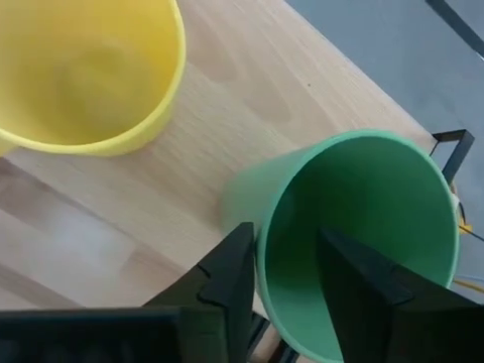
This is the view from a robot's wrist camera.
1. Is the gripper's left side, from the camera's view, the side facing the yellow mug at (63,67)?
yes
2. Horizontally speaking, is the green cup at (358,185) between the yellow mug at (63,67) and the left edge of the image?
no
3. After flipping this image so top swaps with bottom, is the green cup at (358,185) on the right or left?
right
